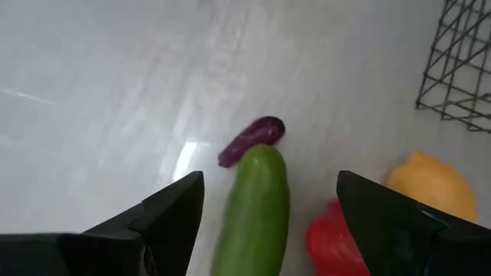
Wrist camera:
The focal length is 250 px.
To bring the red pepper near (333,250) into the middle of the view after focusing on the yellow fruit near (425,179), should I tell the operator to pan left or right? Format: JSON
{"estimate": "left"}
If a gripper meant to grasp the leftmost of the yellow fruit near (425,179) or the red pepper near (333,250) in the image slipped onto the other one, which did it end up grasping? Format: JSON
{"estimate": "the yellow fruit"}
